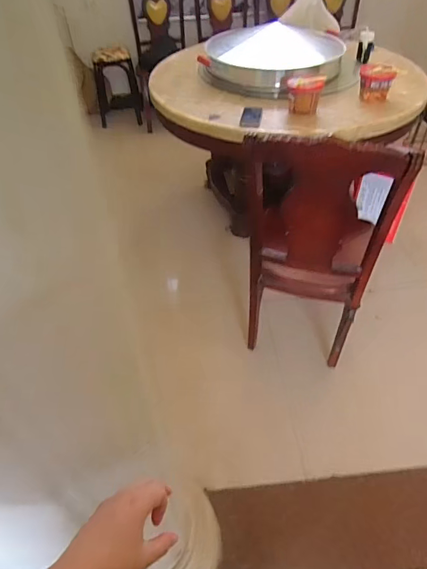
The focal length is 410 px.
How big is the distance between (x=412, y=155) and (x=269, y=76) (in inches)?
40.51

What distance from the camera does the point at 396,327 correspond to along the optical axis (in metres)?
1.806

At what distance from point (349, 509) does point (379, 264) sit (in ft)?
3.918

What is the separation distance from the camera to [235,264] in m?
2.095

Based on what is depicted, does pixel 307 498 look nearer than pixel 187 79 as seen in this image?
Yes

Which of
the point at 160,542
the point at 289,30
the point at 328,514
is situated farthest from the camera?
the point at 289,30

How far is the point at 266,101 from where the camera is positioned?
5.833ft

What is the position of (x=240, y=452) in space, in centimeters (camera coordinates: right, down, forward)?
(10.0, 61.2, 148.0)

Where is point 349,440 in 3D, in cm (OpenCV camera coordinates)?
(54.8, 62.7, 163.5)

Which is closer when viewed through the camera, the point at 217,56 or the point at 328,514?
the point at 328,514

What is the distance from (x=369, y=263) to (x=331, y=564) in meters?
0.863

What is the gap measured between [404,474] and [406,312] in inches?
31.27

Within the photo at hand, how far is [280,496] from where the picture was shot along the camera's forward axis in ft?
4.011

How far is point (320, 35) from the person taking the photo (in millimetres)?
1862

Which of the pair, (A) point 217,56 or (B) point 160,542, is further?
(A) point 217,56

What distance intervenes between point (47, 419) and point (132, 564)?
161mm

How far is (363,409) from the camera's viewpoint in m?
1.659

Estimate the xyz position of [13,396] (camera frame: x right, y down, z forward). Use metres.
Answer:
(-0.183, 0.102, 0.371)

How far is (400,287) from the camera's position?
1979mm

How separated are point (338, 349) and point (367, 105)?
1.015 m

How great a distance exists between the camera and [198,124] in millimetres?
1640

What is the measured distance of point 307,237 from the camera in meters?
1.260

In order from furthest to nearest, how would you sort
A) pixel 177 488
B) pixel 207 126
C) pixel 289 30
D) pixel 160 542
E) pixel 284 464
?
pixel 289 30 > pixel 207 126 > pixel 284 464 > pixel 177 488 > pixel 160 542
